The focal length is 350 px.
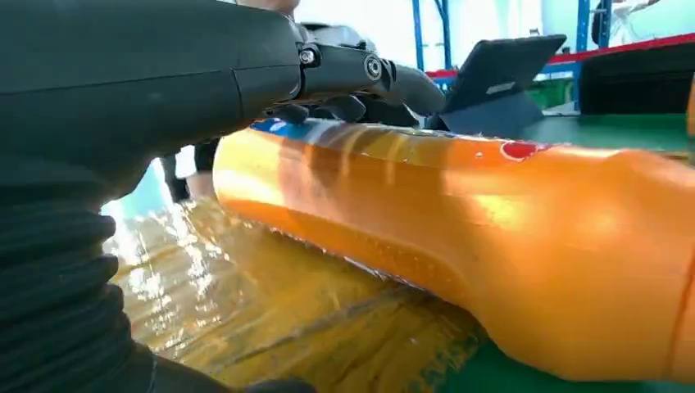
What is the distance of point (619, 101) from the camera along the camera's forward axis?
22.33 inches

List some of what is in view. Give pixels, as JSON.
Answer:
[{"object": "sheet", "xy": [246, 310]}, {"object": "bottle", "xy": [492, 221]}]
